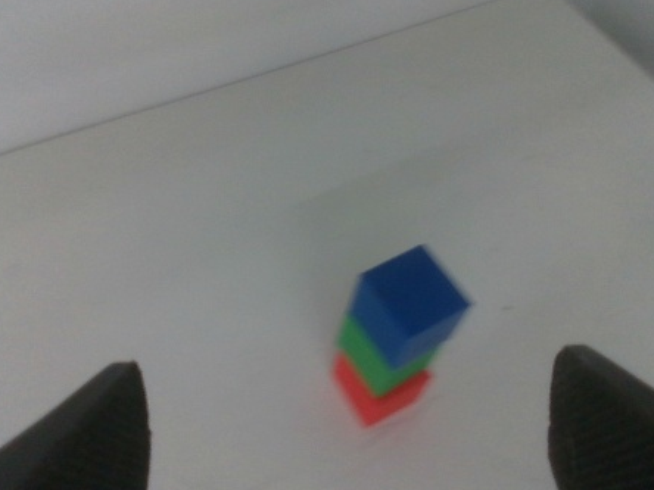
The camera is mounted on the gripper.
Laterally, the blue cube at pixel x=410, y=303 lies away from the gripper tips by forty-two millimetres right.
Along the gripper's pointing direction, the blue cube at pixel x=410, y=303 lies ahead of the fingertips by two hundred fifty-six millimetres.
